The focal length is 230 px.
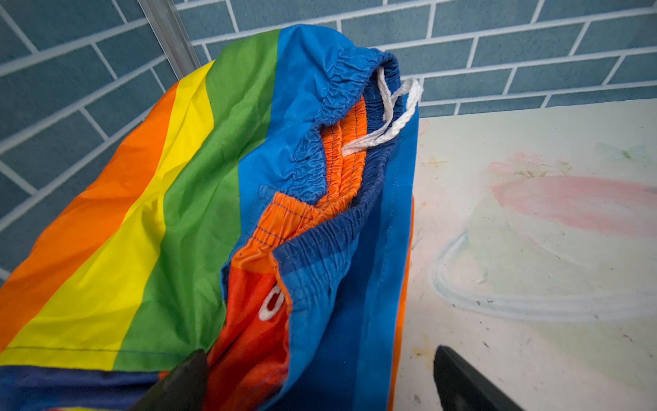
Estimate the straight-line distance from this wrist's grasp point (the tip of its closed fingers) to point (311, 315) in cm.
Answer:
1.5

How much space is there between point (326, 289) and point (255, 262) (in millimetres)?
38

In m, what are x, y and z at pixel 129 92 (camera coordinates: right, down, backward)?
(-0.253, -0.163, -0.307)

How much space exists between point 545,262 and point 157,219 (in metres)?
0.31

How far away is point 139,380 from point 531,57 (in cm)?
52.9

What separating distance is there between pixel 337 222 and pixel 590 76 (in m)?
0.48

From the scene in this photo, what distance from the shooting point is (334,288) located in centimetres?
11.0

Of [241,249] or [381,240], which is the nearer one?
[241,249]

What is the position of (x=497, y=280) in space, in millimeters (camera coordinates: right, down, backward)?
(148, 45, -192)

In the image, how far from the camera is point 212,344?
0.356 feet

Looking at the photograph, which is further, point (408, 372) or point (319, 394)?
point (408, 372)

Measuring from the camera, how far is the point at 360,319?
0.12 metres

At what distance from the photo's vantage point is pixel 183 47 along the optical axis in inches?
14.36

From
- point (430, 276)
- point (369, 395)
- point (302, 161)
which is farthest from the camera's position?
point (430, 276)

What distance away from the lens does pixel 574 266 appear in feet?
0.63

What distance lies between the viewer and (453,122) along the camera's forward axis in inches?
13.93

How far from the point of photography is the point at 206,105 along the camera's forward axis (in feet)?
0.57

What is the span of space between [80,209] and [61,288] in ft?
0.21

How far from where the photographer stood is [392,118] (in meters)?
0.15

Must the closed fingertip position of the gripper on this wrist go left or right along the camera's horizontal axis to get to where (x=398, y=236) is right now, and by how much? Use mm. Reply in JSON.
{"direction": "right", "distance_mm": 47}

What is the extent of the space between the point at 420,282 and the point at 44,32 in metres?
0.42

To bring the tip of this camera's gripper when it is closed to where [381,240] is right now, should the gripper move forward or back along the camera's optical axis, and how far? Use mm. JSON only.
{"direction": "forward", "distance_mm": 44}

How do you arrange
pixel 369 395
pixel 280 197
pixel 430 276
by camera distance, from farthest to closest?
pixel 430 276 → pixel 280 197 → pixel 369 395

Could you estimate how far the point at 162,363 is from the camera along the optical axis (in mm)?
107

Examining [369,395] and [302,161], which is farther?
[302,161]

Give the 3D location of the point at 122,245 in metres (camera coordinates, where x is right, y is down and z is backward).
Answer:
(-0.119, 0.012, -0.139)

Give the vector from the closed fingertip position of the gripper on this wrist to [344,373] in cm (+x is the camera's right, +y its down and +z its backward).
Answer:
(1.2, 1.4, -1.2)
